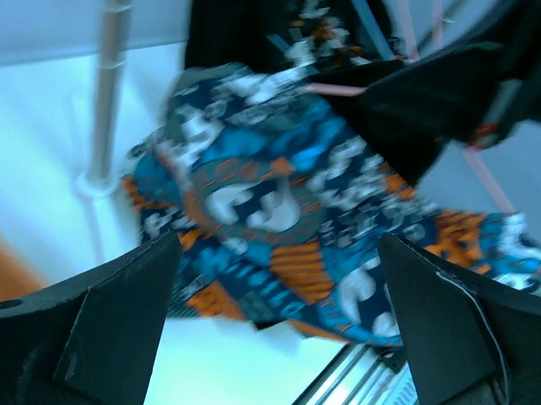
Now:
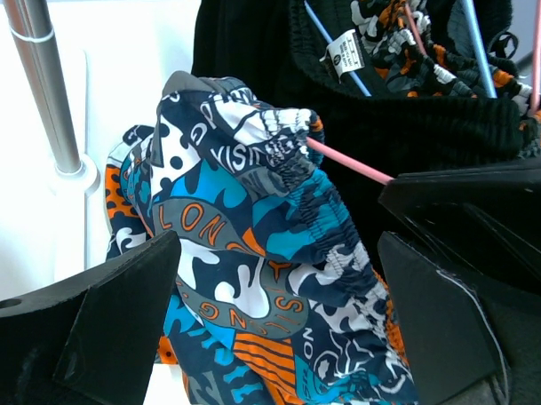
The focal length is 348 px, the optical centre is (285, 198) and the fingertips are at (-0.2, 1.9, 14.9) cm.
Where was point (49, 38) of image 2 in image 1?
[121, 64]
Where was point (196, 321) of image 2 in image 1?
[234, 256]
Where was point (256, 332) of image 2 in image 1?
[287, 243]
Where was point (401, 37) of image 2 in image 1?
[332, 44]
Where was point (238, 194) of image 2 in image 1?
[260, 140]
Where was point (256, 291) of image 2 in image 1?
[284, 208]
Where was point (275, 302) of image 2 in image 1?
[302, 208]
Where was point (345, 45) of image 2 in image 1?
[299, 50]
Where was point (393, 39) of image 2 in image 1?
[328, 45]
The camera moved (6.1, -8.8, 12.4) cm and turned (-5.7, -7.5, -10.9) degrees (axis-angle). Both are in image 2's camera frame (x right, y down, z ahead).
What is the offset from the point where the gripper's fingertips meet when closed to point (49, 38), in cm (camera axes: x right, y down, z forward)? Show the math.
Match in image 1: (121, 64)
Lens distortion: small
Corrected for the turn = (121, 64) rotated by (5.7, 7.5, 10.9) degrees = (198, 5)
Shift in x = 198 - 49 = 149 px
Pixels from centre = 198 - 285 = -87 px
Depth = (focal length × move right - pixels from centre × move ahead) / shift = (348 × 6.1 - (-87) × 12.4) / 149 = (2122.8 - (-1078.8)) / 149 = 3201.6 / 149 = 21.5 cm
Right of the camera ≈ -14.8 cm
Down from the camera ≈ -10.1 cm
Offset = (right, down, depth) - fingertips = (-14.8, -10.1, 21.5) - (-0.2, 1.9, 14.9) = (-14.6, -12.0, 6.6) cm
Would the fingertips close on that exact spot? no
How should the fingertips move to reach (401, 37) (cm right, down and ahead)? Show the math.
Match in image 1: (332, 44)
Lens distortion: small
Corrected for the turn = (332, 44) rotated by (5.7, 7.5, 10.9) degrees = (418, 12)
Shift in y = 12 - 37 = -25 px
Pixels from centre = 12 - 198 = -186 px
Depth = (focal length × move down - pixels from centre × move ahead) / shift = (348 × (-8.8) - (-186) × 12.4) / (-25) = (-3062.4 - (-2306.4)) / (-25) = -756 / (-25) = 30.2 cm
Right of the camera ≈ 10.3 cm
Down from the camera ≈ -14.2 cm
Offset = (right, down, depth) - fingertips = (10.3, -14.2, 30.2) - (-0.2, 1.9, 14.9) = (10.5, -16.1, 15.3) cm
Would the fingertips close on that exact spot? no
